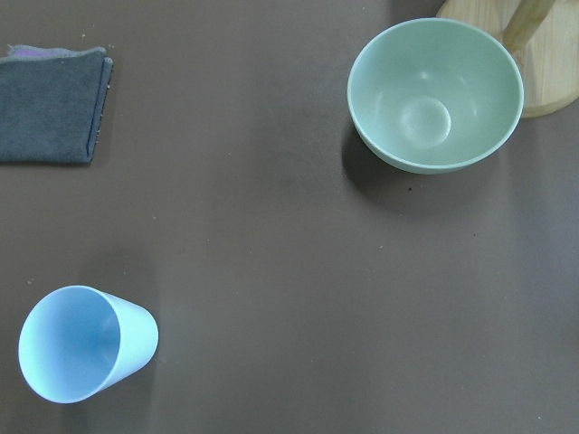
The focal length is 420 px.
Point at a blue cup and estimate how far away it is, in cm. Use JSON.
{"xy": [85, 338], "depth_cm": 35.0}
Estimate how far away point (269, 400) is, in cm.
33.7
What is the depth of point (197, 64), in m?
0.427
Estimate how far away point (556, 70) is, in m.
0.370
